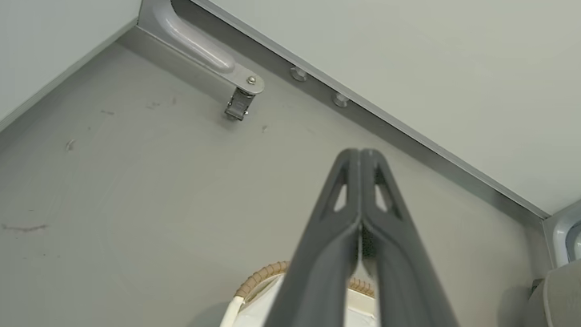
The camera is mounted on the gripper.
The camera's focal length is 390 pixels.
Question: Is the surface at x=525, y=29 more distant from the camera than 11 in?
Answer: yes

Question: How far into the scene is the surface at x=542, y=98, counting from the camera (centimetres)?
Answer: 63.2 cm, roughly.

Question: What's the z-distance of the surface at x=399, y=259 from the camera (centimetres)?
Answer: It's about 6.9 cm away.

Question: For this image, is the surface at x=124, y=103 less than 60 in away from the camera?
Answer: yes

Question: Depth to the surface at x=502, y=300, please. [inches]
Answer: Looks like 28.7 in.

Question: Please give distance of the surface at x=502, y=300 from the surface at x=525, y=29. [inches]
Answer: Around 20.2 in.

